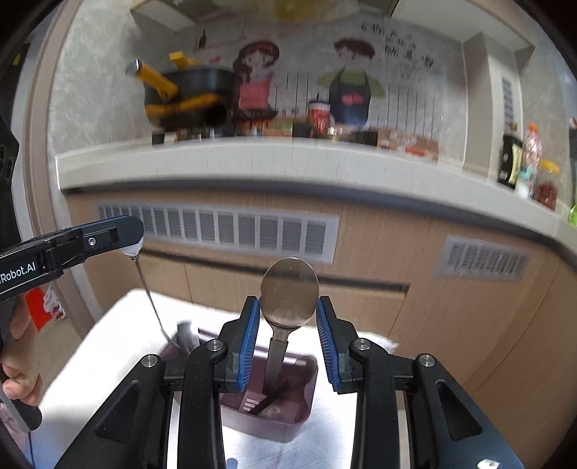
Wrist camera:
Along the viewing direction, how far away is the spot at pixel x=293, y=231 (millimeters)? 349
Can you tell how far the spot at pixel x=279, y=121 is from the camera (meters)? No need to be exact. 0.77
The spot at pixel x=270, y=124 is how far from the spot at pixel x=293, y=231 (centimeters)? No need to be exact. 63
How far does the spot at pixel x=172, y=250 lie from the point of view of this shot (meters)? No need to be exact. 0.41
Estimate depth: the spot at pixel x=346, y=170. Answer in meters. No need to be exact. 0.27
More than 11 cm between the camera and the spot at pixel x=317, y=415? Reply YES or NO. YES
